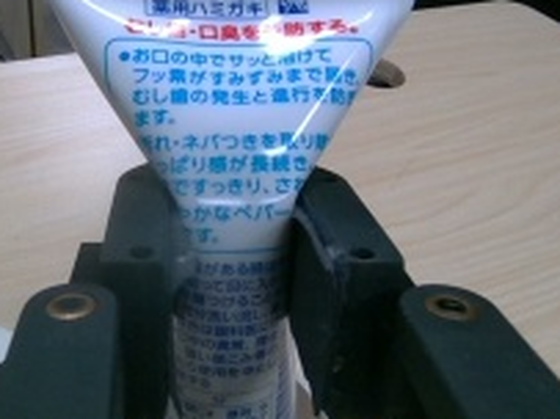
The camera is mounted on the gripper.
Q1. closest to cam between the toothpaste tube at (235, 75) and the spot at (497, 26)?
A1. the toothpaste tube at (235, 75)

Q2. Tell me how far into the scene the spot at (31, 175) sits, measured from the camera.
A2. 32.2 centimeters

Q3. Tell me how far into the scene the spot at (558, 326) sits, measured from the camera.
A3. 33.1 centimeters

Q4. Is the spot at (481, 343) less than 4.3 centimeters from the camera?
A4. no

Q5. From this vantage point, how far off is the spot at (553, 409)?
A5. 6.1 centimeters

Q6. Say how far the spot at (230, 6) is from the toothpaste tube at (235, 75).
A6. 1.0 centimeters

